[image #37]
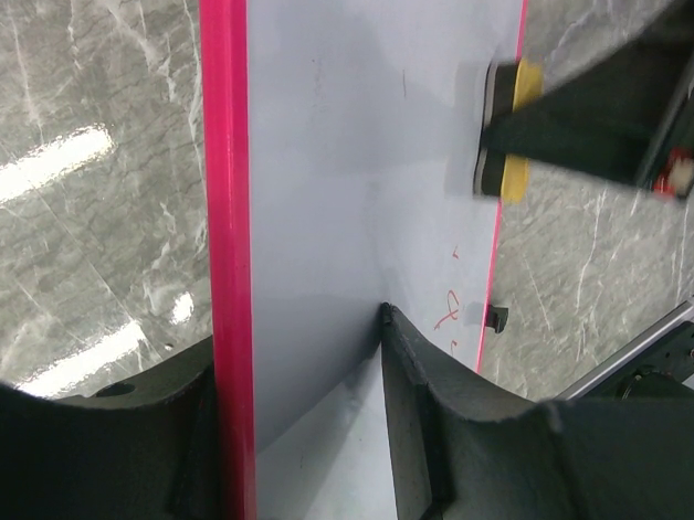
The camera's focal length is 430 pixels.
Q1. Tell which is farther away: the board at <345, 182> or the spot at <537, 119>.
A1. The spot at <537, 119>

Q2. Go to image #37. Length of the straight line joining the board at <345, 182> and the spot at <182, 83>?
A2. 17.9 cm

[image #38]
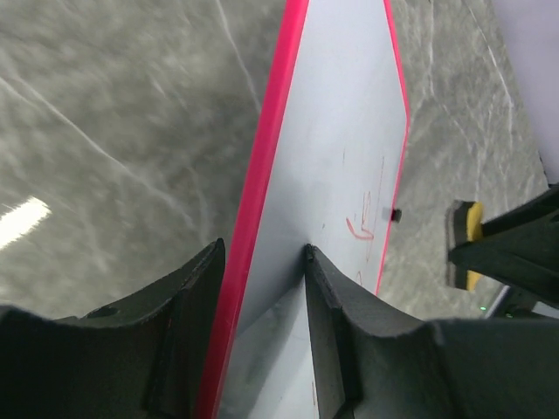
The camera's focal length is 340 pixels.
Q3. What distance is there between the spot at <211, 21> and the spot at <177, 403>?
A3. 28.1 cm

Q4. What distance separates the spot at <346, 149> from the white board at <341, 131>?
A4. 1.4 cm

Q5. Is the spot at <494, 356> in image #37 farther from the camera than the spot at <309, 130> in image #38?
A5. Yes

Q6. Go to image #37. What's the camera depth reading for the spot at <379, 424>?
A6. 16.3 cm

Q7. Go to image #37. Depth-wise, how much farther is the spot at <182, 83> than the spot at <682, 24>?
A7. 7.1 cm

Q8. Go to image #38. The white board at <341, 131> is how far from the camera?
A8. 17.1 cm

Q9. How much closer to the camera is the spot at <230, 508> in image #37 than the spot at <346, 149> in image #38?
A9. 8.5 cm

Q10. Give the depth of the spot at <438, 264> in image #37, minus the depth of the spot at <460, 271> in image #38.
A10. -8.1 cm

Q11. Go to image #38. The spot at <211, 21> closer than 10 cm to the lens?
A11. No

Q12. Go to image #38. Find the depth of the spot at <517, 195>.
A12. 53.1 cm

